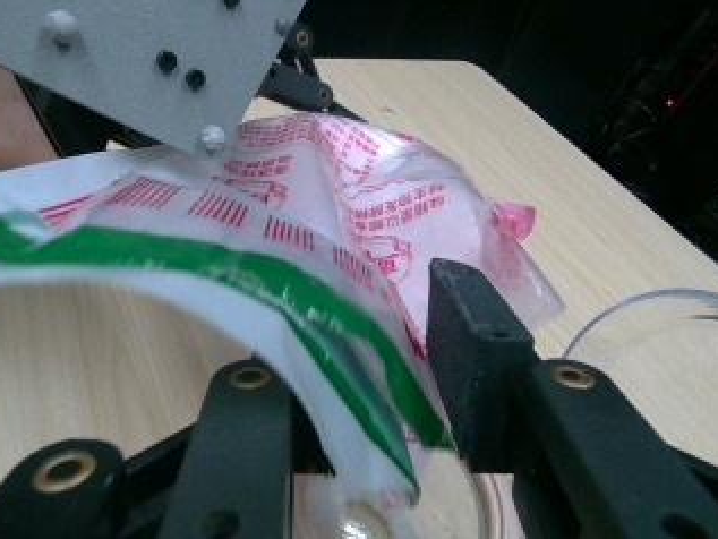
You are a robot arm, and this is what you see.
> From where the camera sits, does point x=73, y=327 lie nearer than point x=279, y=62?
no
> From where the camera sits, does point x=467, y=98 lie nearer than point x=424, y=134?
no
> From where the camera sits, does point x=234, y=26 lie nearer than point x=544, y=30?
yes
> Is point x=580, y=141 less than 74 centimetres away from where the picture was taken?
no
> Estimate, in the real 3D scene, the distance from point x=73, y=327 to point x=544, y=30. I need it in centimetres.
159.7 centimetres
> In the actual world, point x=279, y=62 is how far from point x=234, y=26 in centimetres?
8.3 centimetres
